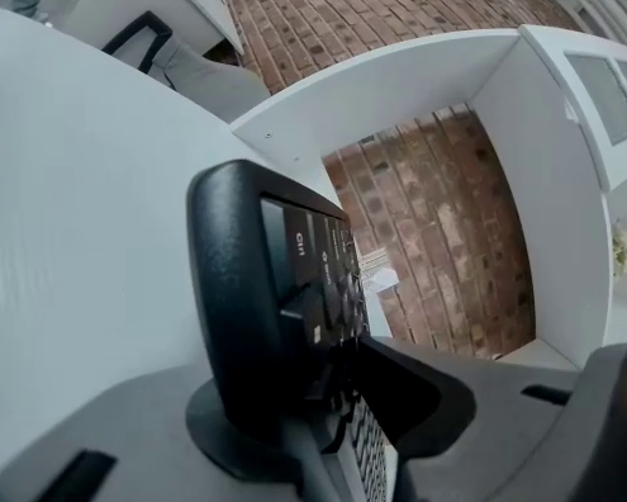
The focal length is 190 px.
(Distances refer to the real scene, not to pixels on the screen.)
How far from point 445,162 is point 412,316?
45.3 cm

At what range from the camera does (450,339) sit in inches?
19.05

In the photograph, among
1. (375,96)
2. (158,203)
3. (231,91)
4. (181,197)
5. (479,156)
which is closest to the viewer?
(158,203)

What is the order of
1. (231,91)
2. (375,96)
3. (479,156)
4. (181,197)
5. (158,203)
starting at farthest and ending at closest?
(231,91)
(479,156)
(375,96)
(181,197)
(158,203)

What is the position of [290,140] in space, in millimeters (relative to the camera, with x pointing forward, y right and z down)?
(333, -46, -210)

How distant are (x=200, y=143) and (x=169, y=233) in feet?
0.410

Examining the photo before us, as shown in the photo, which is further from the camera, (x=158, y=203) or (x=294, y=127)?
(x=294, y=127)

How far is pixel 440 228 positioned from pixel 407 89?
35.7 centimetres

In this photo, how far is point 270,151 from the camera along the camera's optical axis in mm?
344

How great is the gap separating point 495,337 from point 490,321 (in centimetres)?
7.4

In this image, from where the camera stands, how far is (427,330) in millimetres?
502

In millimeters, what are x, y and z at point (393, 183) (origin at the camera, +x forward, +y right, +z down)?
(480, 217, -187)

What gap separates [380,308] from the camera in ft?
1.524

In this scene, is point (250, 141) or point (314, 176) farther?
point (314, 176)

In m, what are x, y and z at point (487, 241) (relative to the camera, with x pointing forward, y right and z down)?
(0.421, 0.489, -0.025)

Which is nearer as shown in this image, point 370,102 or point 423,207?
point 370,102

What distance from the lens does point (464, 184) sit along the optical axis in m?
0.422

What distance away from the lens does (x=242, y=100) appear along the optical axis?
0.447 meters

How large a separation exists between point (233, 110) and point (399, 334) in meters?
0.809

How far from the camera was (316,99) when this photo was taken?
243 mm

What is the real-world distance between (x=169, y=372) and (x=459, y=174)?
65.6 cm

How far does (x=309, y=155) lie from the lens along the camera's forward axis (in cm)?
42.3

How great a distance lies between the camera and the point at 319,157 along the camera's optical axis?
1.482 ft
